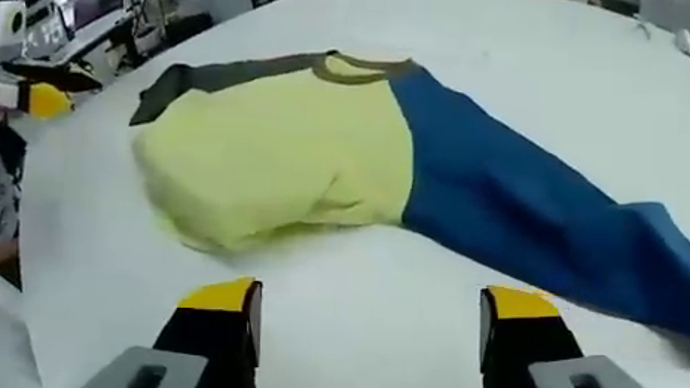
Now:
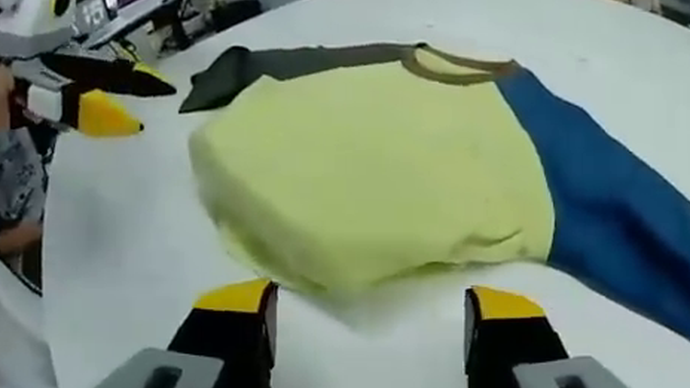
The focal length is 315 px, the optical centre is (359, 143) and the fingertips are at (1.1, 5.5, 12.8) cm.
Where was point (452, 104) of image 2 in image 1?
[348, 102]
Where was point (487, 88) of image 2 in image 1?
[380, 86]
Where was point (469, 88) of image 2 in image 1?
[364, 87]
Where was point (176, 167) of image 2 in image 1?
[124, 170]
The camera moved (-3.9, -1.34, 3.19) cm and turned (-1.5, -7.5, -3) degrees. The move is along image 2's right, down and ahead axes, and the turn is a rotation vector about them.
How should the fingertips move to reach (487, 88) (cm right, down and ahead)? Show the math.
Same point in image 1: (380, 86)
Lens distortion: too large to triangulate
Depth: about 28.6 cm
Right of the camera: about 12.5 cm
Down from the camera: about -5.4 cm
Offset = (right, down, depth) - fingertips = (12.5, -5.4, 28.6) - (1.1, 5.5, 12.8) = (11.4, -10.9, 15.8) cm
Is that point where the fingertips would close? no
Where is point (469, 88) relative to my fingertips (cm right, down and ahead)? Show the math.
Same point in image 1: (364, 87)
Lens distortion: too large to triangulate
Depth: about 28.8 cm
Right of the camera: about 10.6 cm
Down from the camera: about -5.4 cm
Offset = (right, down, depth) - fingertips = (10.6, -5.4, 28.8) - (1.1, 5.5, 12.8) = (9.5, -10.9, 16.0) cm
Is that point where the fingertips would close? no
